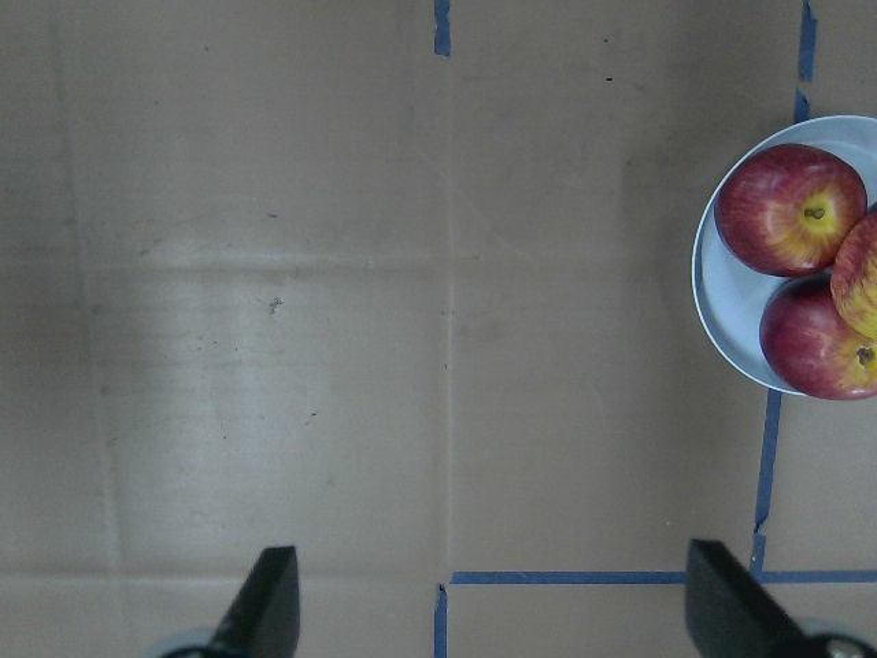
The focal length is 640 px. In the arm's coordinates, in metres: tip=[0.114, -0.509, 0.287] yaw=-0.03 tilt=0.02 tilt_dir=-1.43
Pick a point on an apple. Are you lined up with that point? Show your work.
Apple: at (792, 199)
Spot straight below the gripper: (460, 363)
Gap right in the image ≈ 0.186 m
Gap up in the image ≈ 0.103 m
Image right, in the arm's axes = (cos(yaw), sin(yaw)) = (cos(-0.03), sin(-0.03)) = (1.000, -0.030)
Image up, in the arm's axes = (-sin(yaw), cos(yaw)) = (0.030, 1.000)
Move = gap right × image right + gap up × image up = 0.186 × (1.000, -0.030) + 0.103 × (0.030, 1.000) = (0.189, 0.097) m
Target = tip + move = (0.114, -0.509) + (0.189, 0.097) = (0.303, -0.412) m
Length of the move = √(0.189² + 0.097²) = 0.212 m
Lined up (within 0.02 m)? 0.212 ≥ 0.02, so no
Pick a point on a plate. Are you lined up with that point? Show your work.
Plate: at (732, 294)
Spot straight below the gripper: (460, 363)
Gap right in the image ≈ 0.183 m
Gap up in the image ≈ 0.046 m
Image right, in the arm's axes = (cos(yaw), sin(yaw)) = (cos(-0.03), sin(-0.03)) = (1.000, -0.030)
Image up, in the arm's axes = (-sin(yaw), cos(yaw)) = (0.030, 1.000)
Move = gap right × image right + gap up × image up = 0.183 × (1.000, -0.030) + 0.046 × (0.030, 1.000) = (0.184, 0.041) m
Target = tip + move = (0.114, -0.509) + (0.184, 0.041) = (0.298, -0.468) m
Length of the move = √(0.184² + 0.041²) = 0.189 m
Lined up (within 0.02 m)? 0.189 ≥ 0.02, so no
